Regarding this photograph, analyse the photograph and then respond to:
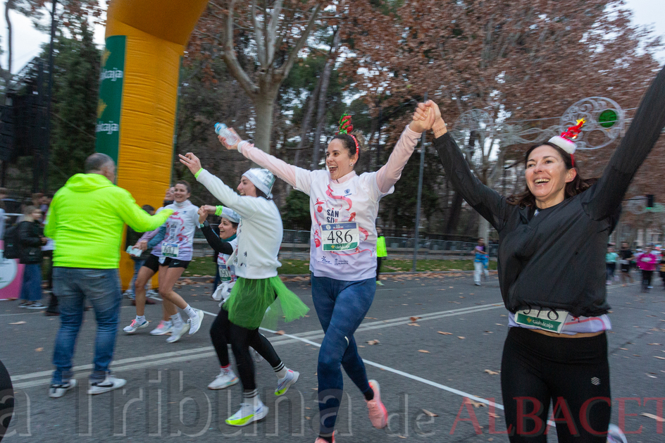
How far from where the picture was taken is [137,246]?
590cm

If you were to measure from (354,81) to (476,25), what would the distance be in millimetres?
8013

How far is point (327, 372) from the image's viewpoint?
3169 mm

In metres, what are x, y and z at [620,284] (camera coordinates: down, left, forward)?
(3.17, -14.56, 24.92)

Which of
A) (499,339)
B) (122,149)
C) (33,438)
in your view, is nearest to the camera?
(33,438)

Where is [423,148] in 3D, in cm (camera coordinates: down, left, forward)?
(-318, -402, 2212)

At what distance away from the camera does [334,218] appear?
351cm

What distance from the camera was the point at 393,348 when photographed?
21.2 feet

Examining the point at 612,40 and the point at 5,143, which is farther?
the point at 612,40

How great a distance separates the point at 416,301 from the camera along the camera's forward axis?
11.5 metres

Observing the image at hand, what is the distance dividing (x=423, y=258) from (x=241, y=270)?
26179mm

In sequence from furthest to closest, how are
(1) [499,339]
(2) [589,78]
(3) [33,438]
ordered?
(2) [589,78] > (1) [499,339] > (3) [33,438]

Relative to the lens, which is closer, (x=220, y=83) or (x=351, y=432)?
(x=351, y=432)

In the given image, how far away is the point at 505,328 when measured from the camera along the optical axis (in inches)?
337

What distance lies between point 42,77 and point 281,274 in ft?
25.2

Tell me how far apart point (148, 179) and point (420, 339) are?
5965 millimetres

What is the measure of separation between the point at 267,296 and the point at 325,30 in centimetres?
2286

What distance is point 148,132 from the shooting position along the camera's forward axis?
9735mm

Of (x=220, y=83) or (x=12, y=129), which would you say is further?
(x=220, y=83)

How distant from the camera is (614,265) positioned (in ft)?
78.9

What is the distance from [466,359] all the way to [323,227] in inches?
142

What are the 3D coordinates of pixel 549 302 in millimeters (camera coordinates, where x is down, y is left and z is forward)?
(363, -971, 2211)

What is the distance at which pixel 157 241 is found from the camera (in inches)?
265
